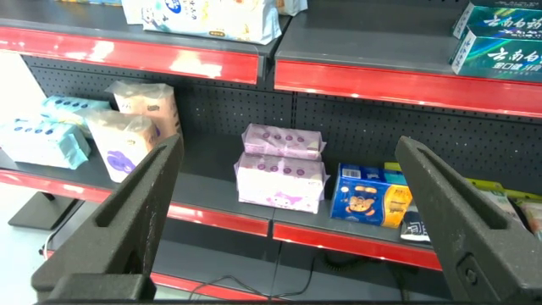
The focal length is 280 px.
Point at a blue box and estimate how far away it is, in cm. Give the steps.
Position in the image: (370, 196)
Opposite edges: (334, 189), (409, 202)
Size in the image = sqrt((409 - 334)^2 + (202 - 189)^2) = 76 px
Actual size ≈ 16.5 cm
Depth = focal length * actual size / size in the image = 280 * 16.5 / 76 = 60.8 cm
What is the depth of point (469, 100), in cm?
36.5
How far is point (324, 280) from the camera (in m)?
0.90
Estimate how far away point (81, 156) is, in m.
0.76
